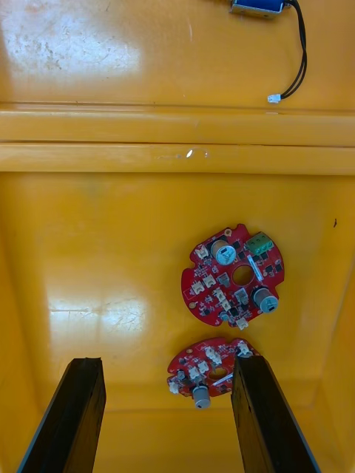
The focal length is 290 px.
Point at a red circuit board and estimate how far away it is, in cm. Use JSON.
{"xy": [269, 268], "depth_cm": 24.9}
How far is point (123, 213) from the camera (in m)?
0.231
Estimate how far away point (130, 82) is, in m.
0.198
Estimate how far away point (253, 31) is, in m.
0.189
